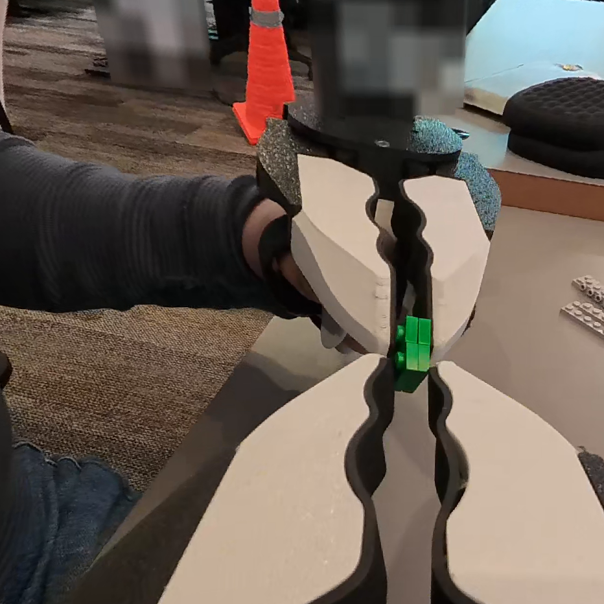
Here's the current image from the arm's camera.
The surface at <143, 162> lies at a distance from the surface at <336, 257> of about 93.3 inches.
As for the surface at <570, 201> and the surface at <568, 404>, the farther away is the surface at <570, 201>.
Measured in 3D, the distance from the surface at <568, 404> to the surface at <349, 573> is 9.9 inches.
